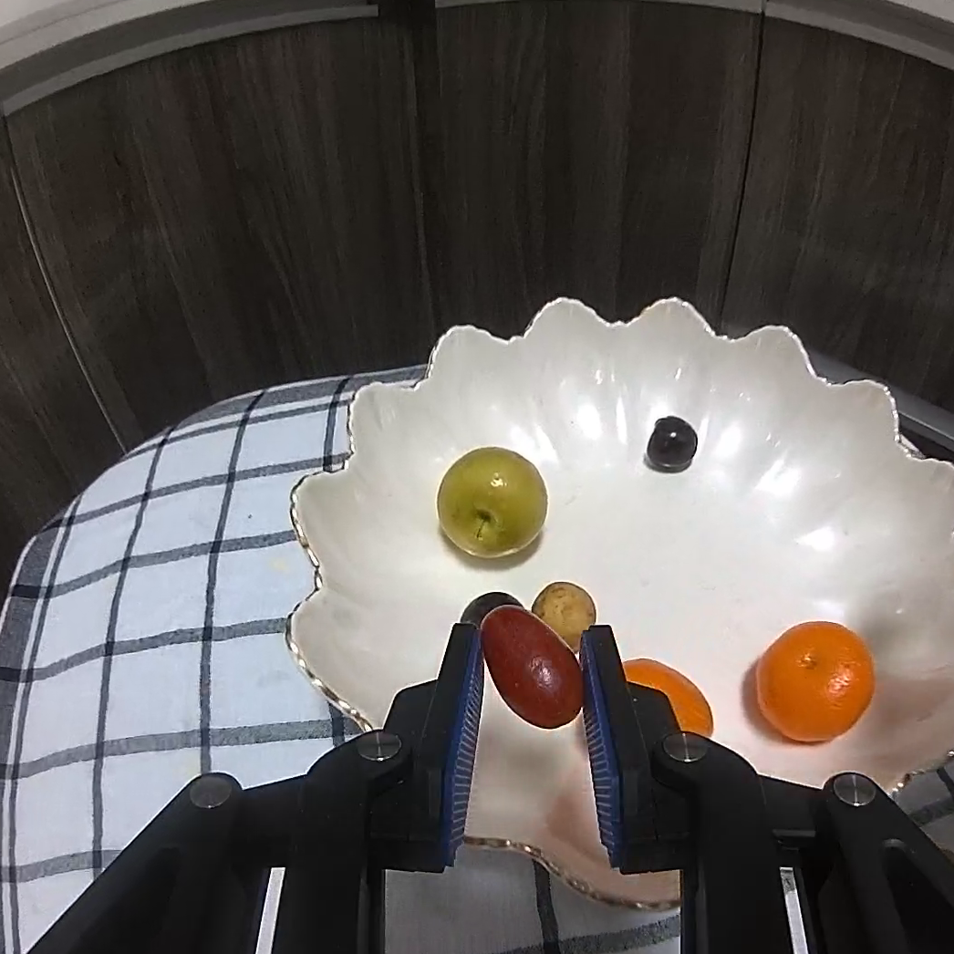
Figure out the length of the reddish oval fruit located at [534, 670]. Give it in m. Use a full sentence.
In real life, the reddish oval fruit located at [534, 670] is about 0.029 m long.
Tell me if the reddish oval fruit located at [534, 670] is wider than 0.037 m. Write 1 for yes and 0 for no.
0
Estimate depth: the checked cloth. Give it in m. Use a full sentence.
The range from the camera to the checked cloth is 0.212 m.
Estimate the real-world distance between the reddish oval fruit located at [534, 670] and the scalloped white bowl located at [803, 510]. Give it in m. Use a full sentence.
A straight line from the reddish oval fruit located at [534, 670] to the scalloped white bowl located at [803, 510] would be 0.211 m long.
